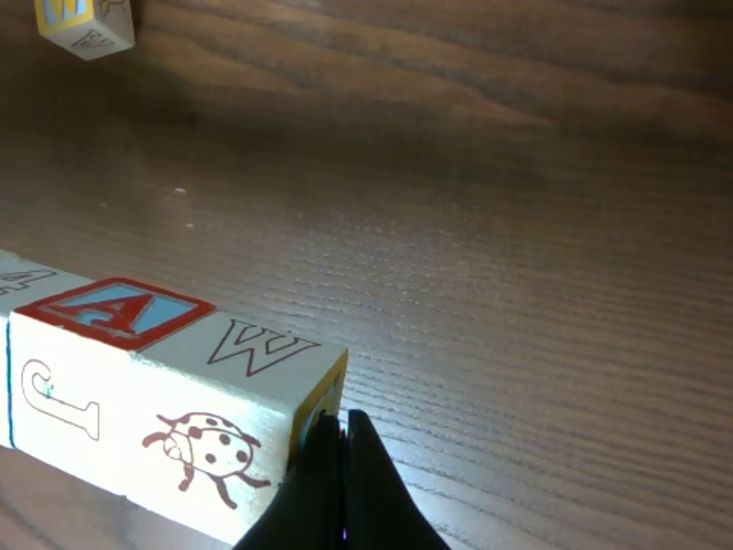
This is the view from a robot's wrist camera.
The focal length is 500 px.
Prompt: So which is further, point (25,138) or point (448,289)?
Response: Point (25,138)

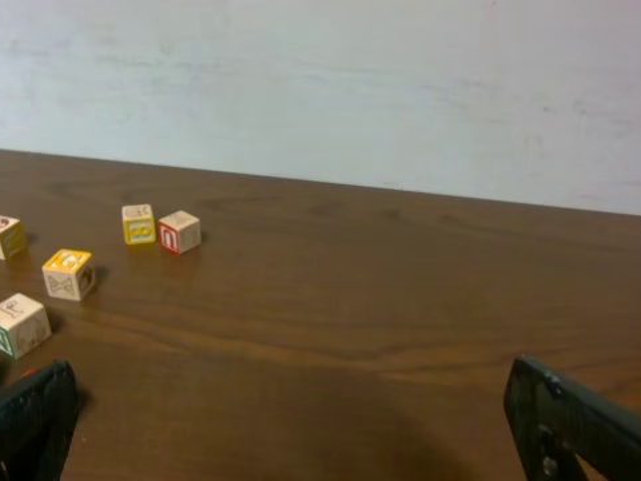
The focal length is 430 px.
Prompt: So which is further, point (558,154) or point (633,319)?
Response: Point (558,154)

